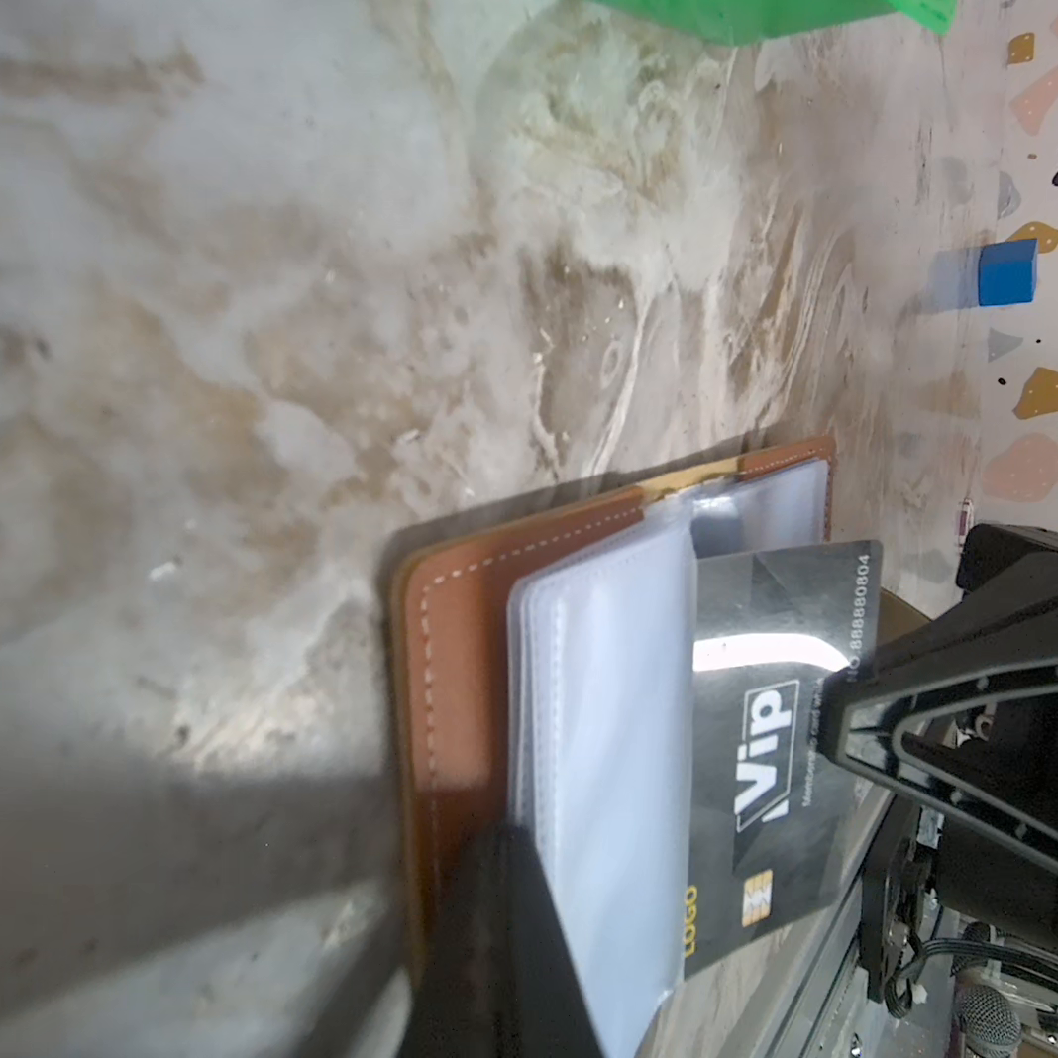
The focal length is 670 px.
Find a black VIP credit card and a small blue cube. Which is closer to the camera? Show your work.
Black VIP credit card: at (788, 605), depth ≈ 13.6 cm
Small blue cube: at (1005, 267), depth ≈ 44.9 cm
Depths: 13.6 < 44.9
Closer to the camera: black VIP credit card
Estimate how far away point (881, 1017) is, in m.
0.34
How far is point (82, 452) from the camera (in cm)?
5.9
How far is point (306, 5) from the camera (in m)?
0.07
